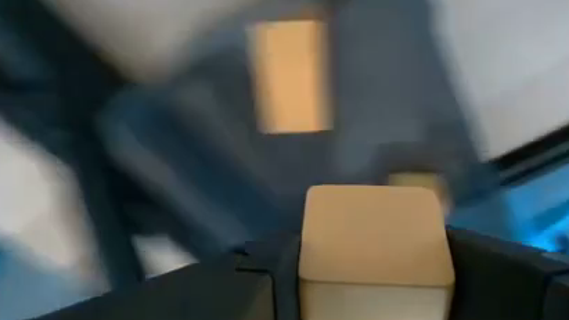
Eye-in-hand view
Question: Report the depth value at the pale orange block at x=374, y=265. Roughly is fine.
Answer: Approx. 0.09 m.

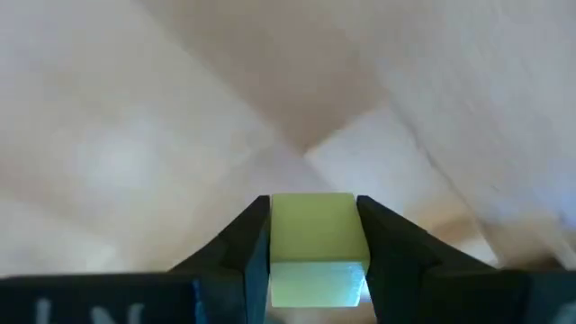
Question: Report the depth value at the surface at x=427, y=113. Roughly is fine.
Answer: Approx. 0.13 m.

